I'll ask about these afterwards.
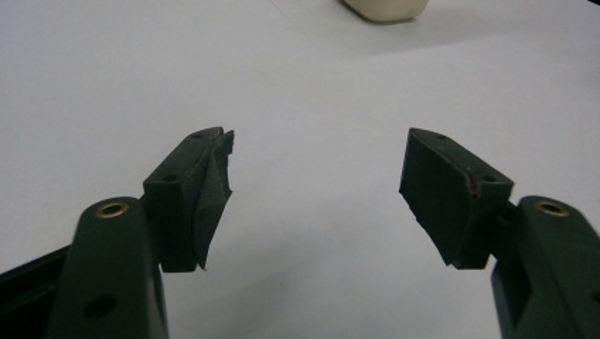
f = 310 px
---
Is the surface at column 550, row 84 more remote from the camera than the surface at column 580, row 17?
no
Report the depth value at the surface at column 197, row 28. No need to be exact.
around 257 millimeters
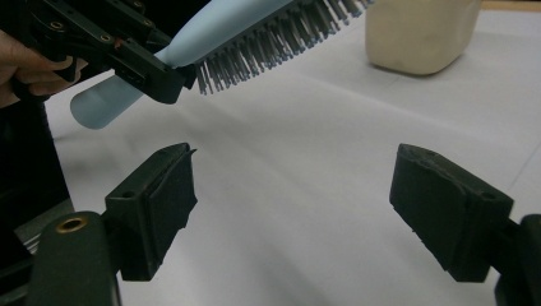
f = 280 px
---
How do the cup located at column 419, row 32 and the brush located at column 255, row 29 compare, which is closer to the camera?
the brush
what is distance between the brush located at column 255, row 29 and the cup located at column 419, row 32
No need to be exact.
around 163 millimeters
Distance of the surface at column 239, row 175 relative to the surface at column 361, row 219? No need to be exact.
around 95 millimeters
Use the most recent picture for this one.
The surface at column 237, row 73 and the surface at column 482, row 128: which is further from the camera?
the surface at column 482, row 128
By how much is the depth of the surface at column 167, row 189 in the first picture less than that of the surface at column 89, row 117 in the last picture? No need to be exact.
126 millimeters
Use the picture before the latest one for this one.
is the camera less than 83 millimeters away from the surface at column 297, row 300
no
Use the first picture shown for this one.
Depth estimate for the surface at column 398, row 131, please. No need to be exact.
around 208 millimeters
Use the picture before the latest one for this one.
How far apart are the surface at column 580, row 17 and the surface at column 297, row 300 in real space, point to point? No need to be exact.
around 569 millimeters
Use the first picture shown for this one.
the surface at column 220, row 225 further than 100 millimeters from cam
yes
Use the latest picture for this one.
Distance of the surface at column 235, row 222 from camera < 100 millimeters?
no
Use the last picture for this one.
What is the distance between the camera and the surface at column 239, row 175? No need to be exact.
around 215 millimeters
